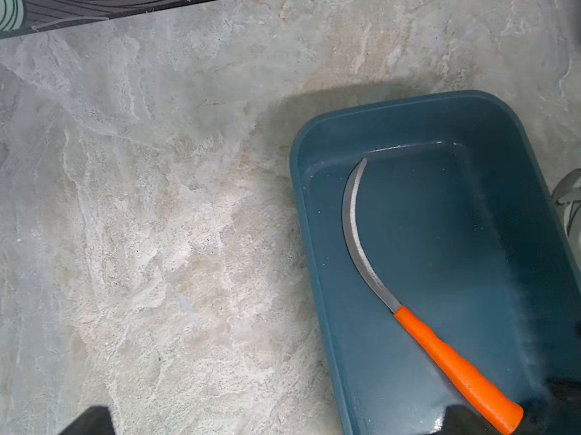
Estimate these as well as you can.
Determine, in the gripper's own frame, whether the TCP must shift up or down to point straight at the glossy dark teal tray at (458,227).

down

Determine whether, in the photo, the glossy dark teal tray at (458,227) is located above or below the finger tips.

above

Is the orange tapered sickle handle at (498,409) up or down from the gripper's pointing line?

down

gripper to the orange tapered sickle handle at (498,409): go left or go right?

right

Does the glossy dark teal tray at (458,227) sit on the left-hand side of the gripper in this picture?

no

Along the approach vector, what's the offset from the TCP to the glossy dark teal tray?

27.6 centimeters

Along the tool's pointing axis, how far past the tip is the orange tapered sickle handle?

15.1 centimeters

